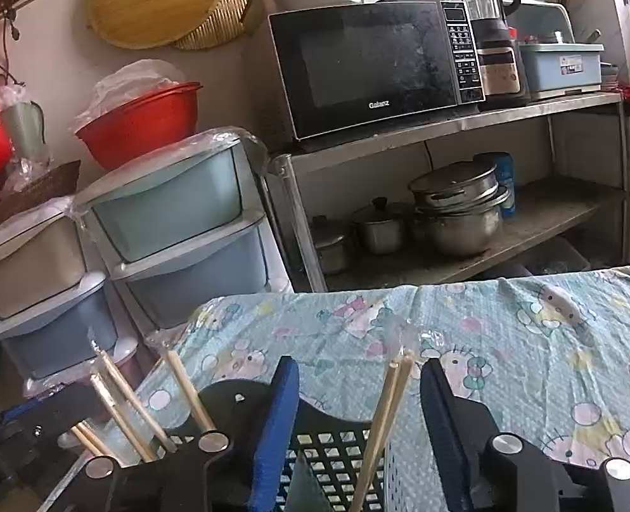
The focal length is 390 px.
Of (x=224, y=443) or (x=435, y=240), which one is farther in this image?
(x=435, y=240)

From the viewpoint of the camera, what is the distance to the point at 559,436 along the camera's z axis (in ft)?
0.87

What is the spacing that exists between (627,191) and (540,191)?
34.3 cm

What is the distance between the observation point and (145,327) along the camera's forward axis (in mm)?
785

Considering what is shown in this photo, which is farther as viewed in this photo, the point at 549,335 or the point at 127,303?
the point at 127,303

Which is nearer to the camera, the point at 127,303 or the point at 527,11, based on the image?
the point at 127,303

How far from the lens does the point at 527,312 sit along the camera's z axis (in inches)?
17.18

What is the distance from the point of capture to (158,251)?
725 millimetres

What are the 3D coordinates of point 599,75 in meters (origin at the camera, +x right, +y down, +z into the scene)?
(0.933, -0.632, 0.947)

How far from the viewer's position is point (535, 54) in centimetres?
85.7

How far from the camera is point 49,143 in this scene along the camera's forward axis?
84.8cm

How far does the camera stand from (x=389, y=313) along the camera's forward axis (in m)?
0.54

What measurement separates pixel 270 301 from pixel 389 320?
23.0 centimetres

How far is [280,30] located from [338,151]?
0.856 feet

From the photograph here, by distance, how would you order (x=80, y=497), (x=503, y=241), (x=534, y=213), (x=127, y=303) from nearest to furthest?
(x=80, y=497)
(x=127, y=303)
(x=503, y=241)
(x=534, y=213)

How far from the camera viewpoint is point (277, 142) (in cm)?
84.1

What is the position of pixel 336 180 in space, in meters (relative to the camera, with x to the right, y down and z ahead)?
(0.060, -0.221, 1.135)

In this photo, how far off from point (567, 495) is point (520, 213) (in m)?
1.21

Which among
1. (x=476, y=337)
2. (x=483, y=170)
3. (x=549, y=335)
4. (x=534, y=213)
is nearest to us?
(x=549, y=335)

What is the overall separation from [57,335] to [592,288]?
0.98m

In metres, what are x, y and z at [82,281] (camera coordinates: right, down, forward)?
(-0.484, 0.045, 0.703)

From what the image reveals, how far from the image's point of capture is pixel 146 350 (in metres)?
0.80

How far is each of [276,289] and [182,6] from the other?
77.3 cm
